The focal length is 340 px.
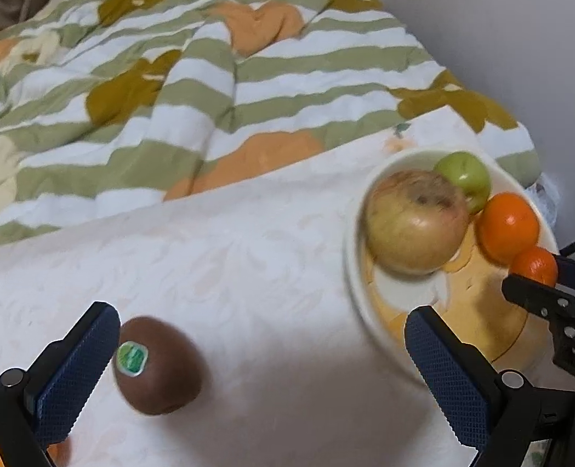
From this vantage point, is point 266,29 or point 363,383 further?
point 266,29

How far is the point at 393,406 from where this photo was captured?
0.202m

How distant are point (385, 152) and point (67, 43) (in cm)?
83.7

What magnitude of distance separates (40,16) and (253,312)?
3.643 ft

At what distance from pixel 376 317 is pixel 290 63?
60.3cm

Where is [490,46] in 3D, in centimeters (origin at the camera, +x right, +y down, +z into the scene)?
(52.8, -45.9, 64.6)

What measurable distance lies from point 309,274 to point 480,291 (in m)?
0.142

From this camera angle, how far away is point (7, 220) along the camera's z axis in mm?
417

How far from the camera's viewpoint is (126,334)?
17.7cm

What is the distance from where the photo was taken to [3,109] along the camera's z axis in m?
0.522

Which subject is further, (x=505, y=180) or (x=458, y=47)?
(x=458, y=47)

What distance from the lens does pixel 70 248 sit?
0.760 ft

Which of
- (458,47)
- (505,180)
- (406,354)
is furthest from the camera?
(458,47)

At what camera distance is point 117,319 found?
10.1 cm

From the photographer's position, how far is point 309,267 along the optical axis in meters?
0.244

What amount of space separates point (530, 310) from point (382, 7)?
0.974 metres

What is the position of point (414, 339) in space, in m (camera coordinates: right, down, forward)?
(0.043, 0.036, 0.104)

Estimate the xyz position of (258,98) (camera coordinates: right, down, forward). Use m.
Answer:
(-0.051, -0.251, 0.591)

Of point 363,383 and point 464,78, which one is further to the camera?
point 464,78

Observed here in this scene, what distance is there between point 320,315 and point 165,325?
0.103 meters

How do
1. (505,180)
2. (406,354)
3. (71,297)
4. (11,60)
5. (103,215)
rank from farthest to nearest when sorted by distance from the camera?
(11,60) > (103,215) > (505,180) > (71,297) > (406,354)

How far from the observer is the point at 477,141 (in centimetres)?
30.8

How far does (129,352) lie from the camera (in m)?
0.167
